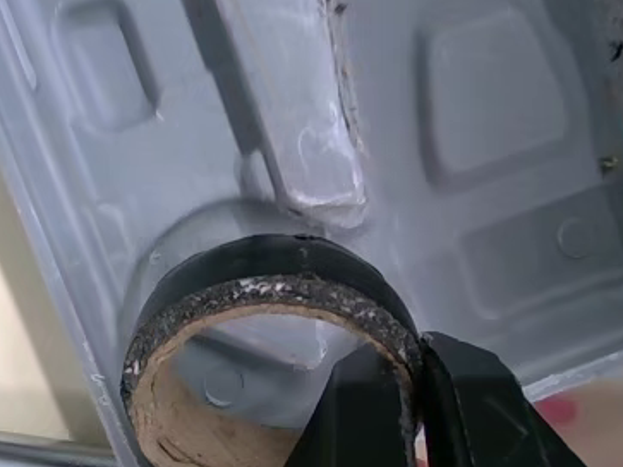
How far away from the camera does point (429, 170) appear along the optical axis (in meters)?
0.124

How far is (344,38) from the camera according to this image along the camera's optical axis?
4.88 inches

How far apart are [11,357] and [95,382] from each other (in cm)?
2.5

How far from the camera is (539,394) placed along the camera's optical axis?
0.113 meters

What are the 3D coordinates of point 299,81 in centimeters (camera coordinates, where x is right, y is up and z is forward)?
(-0.2, 2.6, 12.0)

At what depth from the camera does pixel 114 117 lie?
12.1 centimetres

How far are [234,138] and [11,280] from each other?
1.95 inches

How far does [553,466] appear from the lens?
6.5cm

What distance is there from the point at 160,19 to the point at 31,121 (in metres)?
0.028

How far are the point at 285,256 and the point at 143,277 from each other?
0.044 meters

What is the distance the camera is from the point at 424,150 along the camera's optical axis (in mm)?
124

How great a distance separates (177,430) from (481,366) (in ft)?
0.153

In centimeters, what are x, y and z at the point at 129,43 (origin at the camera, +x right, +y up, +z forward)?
(-3.1, 3.3, 12.2)

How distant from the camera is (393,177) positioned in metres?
0.124

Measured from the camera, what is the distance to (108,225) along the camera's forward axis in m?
0.118

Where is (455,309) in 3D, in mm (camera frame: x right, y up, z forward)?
(27, -14, 126)

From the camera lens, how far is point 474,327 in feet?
0.410

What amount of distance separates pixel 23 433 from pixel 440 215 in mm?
89
